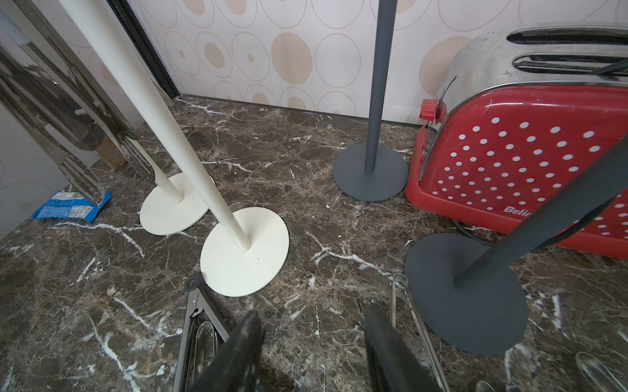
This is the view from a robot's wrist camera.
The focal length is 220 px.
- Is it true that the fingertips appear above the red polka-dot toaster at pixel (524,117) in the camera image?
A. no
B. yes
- A
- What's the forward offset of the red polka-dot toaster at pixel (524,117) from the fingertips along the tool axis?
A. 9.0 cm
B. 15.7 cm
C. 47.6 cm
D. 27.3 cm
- B
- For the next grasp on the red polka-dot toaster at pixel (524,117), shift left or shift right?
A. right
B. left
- A
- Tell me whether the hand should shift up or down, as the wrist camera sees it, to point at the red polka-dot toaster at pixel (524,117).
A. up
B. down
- A
